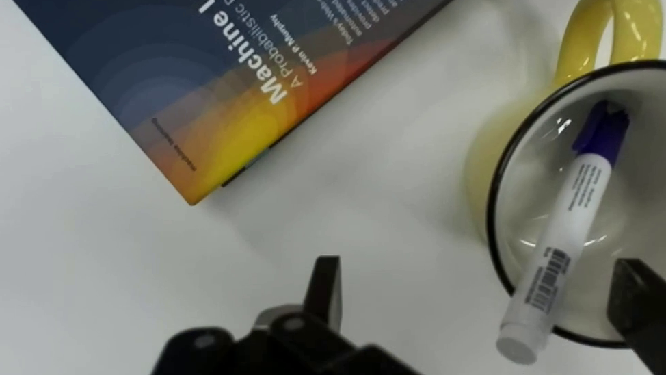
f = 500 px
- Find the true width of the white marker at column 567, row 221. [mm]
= 14
